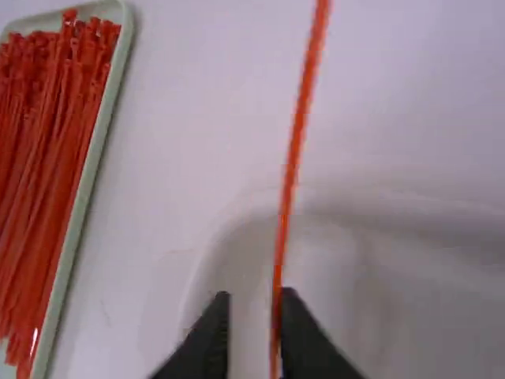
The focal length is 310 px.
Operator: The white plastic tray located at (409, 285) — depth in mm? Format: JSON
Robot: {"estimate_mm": 133}
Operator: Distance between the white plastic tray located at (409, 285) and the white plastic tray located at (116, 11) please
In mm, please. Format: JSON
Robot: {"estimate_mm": 312}
